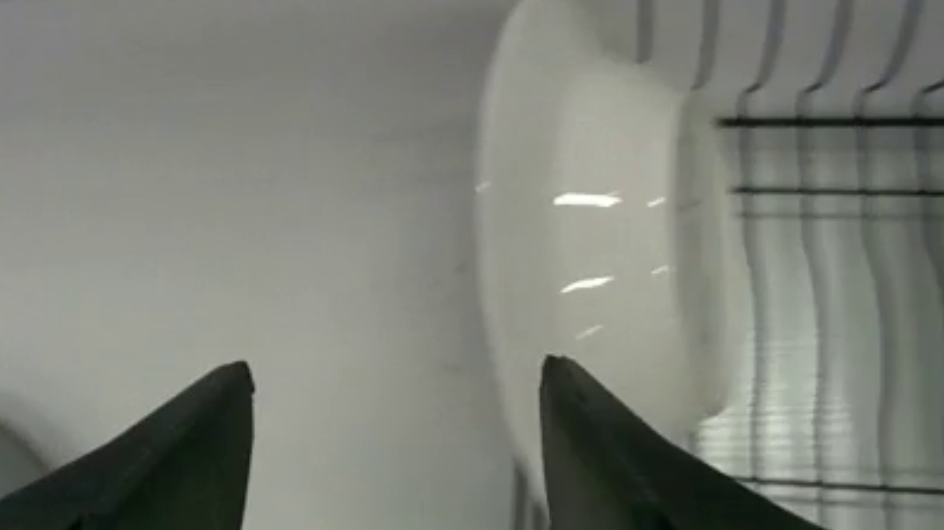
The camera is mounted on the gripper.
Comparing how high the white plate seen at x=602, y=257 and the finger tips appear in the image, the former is higher.
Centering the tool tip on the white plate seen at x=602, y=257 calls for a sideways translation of 2.2 inches right.
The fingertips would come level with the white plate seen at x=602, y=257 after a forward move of 3.5 inches.
